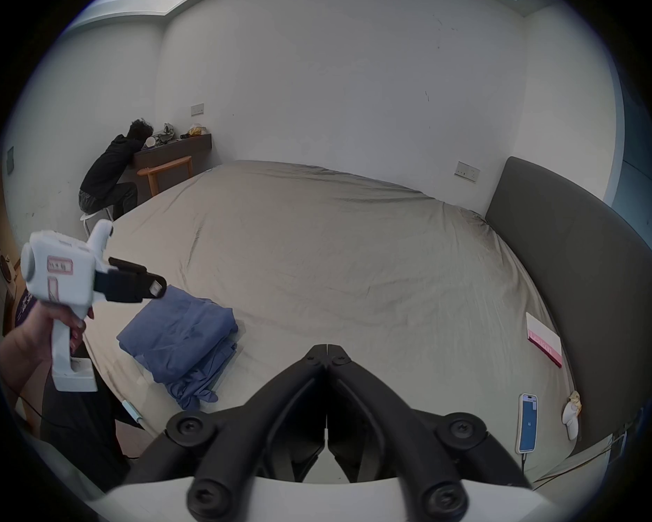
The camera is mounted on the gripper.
Out of the spot at pixel <377, 147> and the spot at pixel <213, 235>, which one is the farther away?
=> The spot at pixel <377, 147>.
Please tell me the depth of the spot at pixel <267, 401> as seen from the camera. Measure in centimeters. Roughly is fine. Don't use digits.
=> Six centimetres.
Which object, the spot at pixel <457, 329> or the spot at pixel <191, 132>, has more distance to the camera?
=> The spot at pixel <191, 132>.
Depth estimate for the spot at pixel <416, 308>, please. Measure in centimeters. Roughly is fine. Don't use digits.
=> Forty-three centimetres.
From the camera, how far is the spot at pixel <338, 162> (centimeters)? Roughly is fine. Don't use digits.
=> One hundred twenty-five centimetres.
The spot at pixel <267, 401> and the spot at pixel <191, 132>: distance (centimeters)? Roughly is fine. Don't use digits.
=> One hundred ninety-six centimetres.
Kindly provide the distance between the spot at pixel <416, 308> and the spot at pixel <457, 329>. Measure in centimeters. Roughly is fine. Don't use digits.
=> Twelve centimetres.
